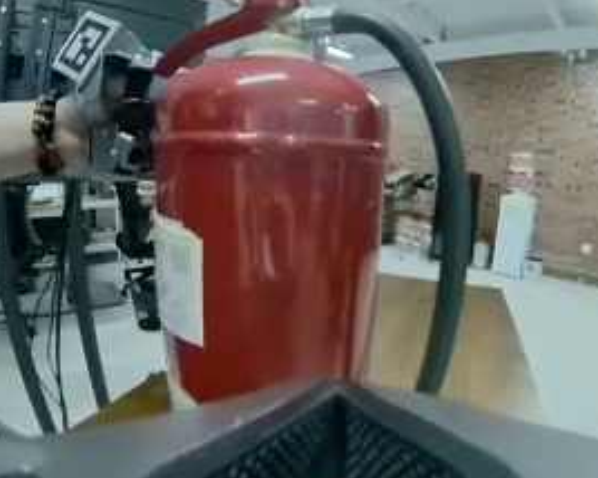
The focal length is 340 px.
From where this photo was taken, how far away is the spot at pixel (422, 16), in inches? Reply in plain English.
The camera sees the spot at pixel (422, 16) at a depth of 128.5 in.
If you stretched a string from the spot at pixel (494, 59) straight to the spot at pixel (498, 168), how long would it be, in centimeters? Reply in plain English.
The real-world distance between the spot at pixel (494, 59) and the spot at pixel (498, 168) is approximately 130.6 cm.
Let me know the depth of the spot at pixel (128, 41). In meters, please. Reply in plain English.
Seen from the camera, the spot at pixel (128, 41) lies at a depth of 0.273 m.
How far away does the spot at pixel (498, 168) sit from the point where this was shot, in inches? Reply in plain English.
Seen from the camera, the spot at pixel (498, 168) lies at a depth of 130.0 in.
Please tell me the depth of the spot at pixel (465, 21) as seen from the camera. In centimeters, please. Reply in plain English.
Measured from the camera, the spot at pixel (465, 21) is 324.4 cm away.
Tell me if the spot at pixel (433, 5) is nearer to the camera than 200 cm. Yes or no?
No.
